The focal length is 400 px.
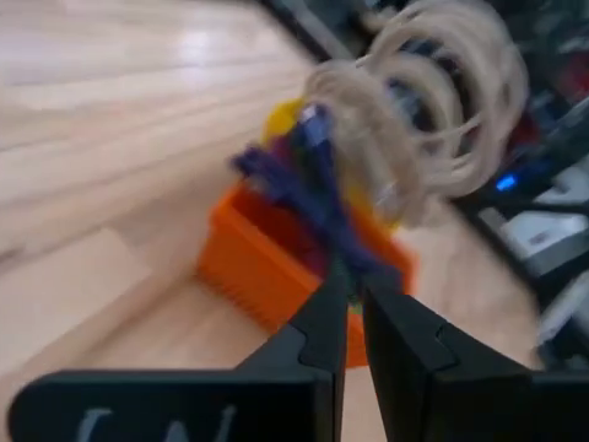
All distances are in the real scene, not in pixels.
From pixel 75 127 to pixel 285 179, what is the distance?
16.8 cm

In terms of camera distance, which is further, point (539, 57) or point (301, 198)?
point (539, 57)

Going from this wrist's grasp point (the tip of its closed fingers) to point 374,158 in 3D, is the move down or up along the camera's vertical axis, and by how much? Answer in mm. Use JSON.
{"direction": "up", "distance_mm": 69}

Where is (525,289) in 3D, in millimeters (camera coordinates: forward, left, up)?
(695, -423, -124)

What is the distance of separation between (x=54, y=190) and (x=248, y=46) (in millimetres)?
403

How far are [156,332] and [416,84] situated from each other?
253 millimetres

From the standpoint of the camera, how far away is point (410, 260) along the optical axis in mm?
329

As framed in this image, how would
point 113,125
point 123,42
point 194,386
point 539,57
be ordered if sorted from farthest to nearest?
point 539,57 → point 123,42 → point 113,125 → point 194,386

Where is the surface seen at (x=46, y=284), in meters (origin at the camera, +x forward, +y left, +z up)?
(0.222, 0.134, -0.034)

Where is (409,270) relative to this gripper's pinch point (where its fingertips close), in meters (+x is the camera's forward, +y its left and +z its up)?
(0.214, -0.078, -0.021)

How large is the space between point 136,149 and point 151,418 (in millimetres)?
317

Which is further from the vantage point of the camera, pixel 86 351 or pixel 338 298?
pixel 86 351

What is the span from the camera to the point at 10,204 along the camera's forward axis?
23.8cm

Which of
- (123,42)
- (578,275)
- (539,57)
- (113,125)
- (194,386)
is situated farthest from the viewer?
(578,275)

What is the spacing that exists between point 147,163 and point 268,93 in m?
0.250

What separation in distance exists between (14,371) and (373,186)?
255 mm

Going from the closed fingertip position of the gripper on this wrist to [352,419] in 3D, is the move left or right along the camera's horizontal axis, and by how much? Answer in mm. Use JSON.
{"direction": "right", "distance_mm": 26}

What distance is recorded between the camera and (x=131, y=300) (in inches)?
9.67

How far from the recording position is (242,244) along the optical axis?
0.790 feet

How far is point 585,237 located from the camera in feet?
2.141

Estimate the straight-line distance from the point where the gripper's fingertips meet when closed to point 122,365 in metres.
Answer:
0.167

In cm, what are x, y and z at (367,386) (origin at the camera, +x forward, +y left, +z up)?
(31.8, -6.0, -13.5)

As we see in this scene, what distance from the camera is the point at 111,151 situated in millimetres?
306

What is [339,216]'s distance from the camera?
0.927 feet

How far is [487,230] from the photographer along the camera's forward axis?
700 mm

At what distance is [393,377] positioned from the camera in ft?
0.248

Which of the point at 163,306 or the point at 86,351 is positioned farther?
the point at 163,306
